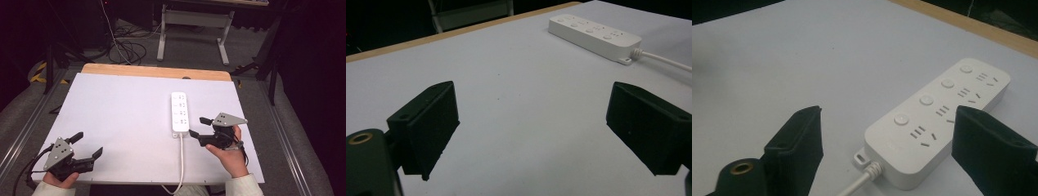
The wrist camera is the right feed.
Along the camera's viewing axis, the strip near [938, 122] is 8.9in out.
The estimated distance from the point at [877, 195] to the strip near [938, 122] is 3.7in.
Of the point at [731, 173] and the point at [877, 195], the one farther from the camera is the point at [877, 195].
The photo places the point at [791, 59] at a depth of 14.7in.
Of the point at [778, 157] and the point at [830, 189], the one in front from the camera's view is the point at [778, 157].
